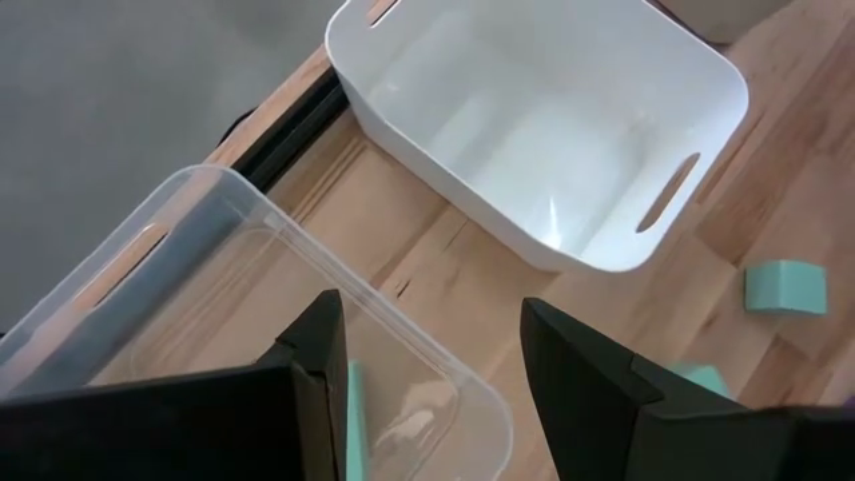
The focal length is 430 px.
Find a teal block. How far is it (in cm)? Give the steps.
Pixel: (784, 282)
Edge pixels: (785, 261), (785, 313)
Size in the image = 313 - 261 = 52 px
Real size ≈ 3.2 cm
Distance = focal length * real size / size in the image = 430 * 3.2 / 52 = 26.5 cm
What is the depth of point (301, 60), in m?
1.228
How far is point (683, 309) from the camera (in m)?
0.286
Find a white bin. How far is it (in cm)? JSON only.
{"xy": [544, 102], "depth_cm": 30.3}
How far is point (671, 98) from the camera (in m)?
0.267
